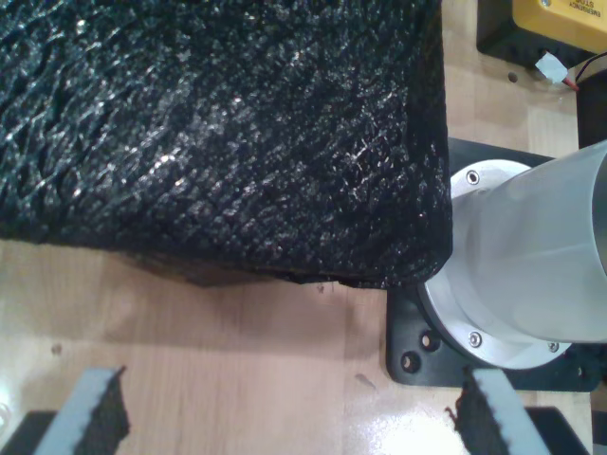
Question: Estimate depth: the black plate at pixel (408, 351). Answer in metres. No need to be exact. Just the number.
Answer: 0.32

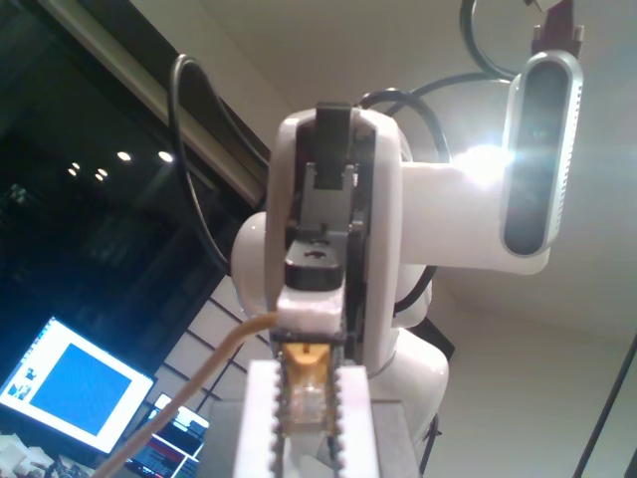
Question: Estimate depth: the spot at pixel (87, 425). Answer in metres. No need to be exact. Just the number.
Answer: 2.01

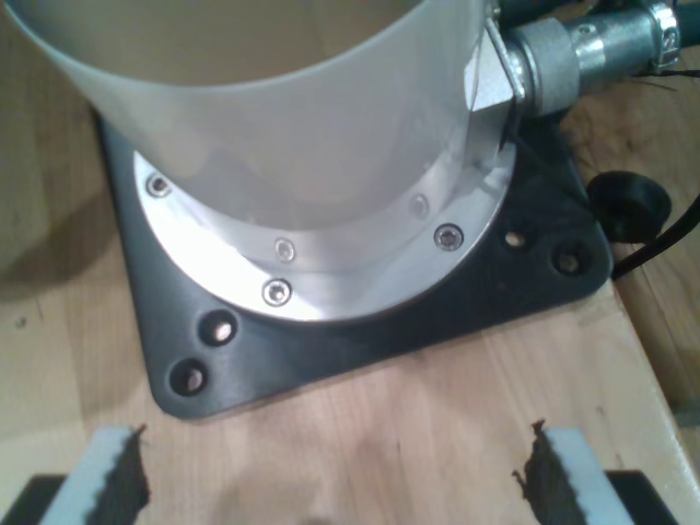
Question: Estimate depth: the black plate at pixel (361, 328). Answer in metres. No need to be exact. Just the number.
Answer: 0.21

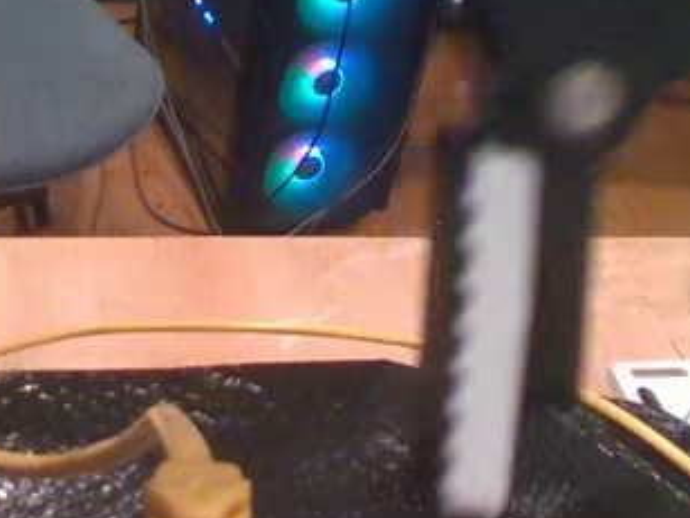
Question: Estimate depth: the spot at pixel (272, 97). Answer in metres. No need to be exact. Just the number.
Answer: 1.71

